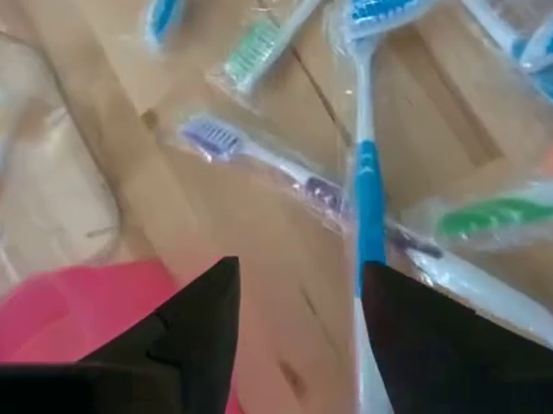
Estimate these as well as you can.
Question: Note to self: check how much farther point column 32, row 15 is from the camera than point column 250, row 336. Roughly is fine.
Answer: approx. 38 mm

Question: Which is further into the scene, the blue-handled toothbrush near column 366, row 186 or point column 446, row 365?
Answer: the blue-handled toothbrush near column 366, row 186

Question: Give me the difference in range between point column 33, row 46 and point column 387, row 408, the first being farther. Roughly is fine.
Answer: approx. 87 mm

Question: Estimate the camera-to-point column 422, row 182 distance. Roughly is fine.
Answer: approx. 169 mm

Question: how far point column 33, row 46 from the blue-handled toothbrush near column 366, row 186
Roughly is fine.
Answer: approx. 218 mm

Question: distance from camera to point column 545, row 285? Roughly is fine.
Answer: approx. 156 mm

